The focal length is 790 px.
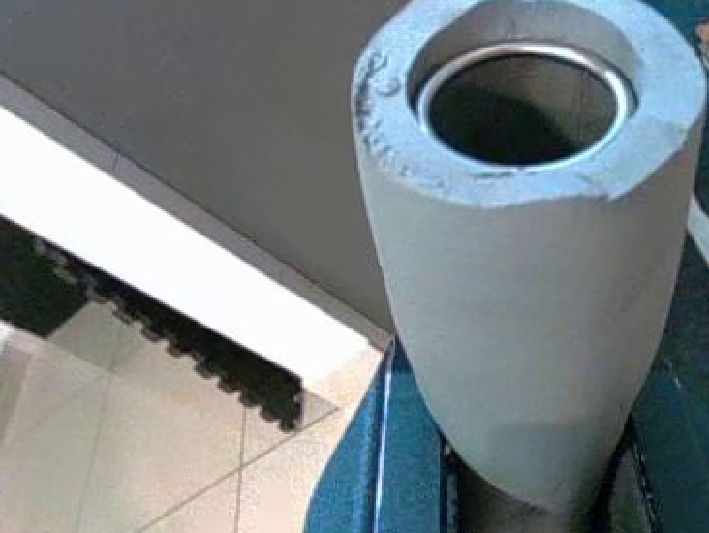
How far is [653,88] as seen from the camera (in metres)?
0.060

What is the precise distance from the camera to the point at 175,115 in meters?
1.026

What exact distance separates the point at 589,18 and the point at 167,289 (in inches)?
45.44

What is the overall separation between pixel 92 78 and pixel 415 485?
1009mm

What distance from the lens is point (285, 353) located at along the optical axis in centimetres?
129.8

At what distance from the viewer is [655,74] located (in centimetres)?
6.1

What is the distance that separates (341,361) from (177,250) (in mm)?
325

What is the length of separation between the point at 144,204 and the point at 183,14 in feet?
0.887

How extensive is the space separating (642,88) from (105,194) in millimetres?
1082

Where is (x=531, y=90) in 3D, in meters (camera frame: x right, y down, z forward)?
(0.016, -0.016, 0.070)

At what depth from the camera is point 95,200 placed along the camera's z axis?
1.086m

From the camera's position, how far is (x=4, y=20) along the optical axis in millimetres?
948

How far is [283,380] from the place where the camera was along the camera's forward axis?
1387mm

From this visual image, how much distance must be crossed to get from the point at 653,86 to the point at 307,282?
114.0 centimetres

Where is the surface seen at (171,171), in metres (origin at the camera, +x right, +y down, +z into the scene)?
(-0.242, -0.129, 1.077)

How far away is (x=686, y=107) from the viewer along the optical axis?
0.059 metres

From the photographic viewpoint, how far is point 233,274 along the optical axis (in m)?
1.170

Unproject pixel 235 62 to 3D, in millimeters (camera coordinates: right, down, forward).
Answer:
(-144, -249, 968)
